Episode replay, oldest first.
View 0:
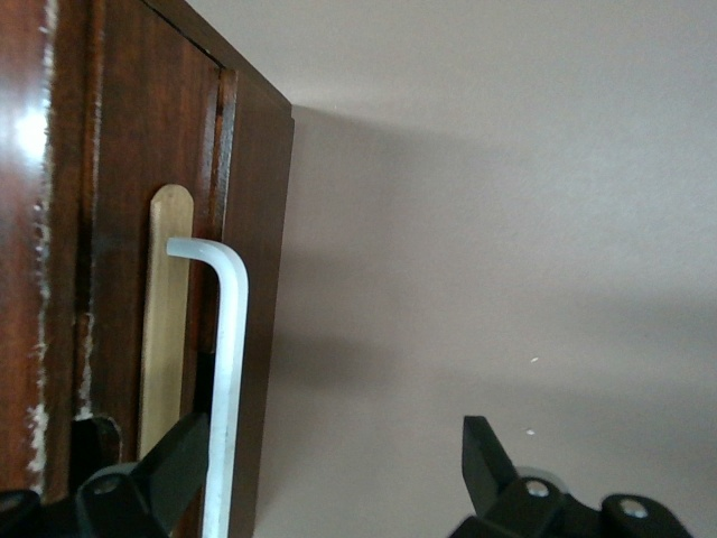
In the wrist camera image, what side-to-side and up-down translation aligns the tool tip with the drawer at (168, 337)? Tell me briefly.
6.9 centimeters to the left and 3.5 centimeters up, roughly.

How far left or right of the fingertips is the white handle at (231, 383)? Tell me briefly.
Close to 4.2 centimeters to the left.

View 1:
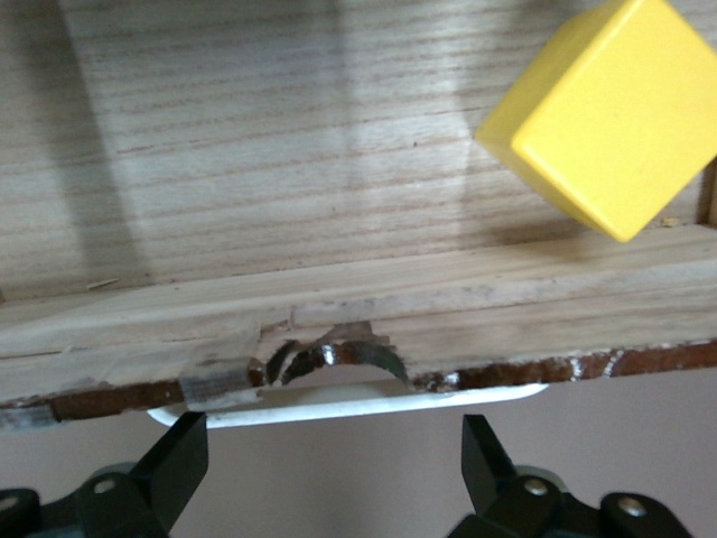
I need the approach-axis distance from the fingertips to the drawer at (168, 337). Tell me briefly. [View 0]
1.7 centimeters along the approach axis.

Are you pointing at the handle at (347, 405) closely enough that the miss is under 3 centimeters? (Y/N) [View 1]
Y.

